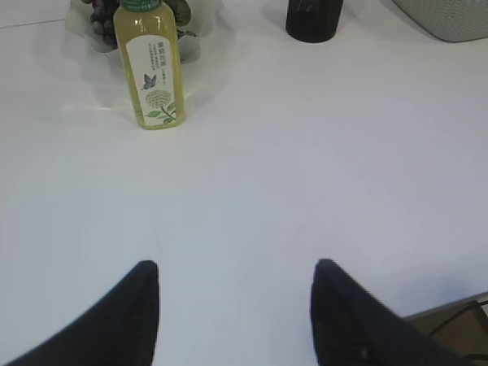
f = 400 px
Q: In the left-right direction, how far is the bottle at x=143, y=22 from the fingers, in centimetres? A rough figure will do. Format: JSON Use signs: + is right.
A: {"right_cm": -9}
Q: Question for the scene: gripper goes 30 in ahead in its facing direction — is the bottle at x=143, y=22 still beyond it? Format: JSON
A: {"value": false}
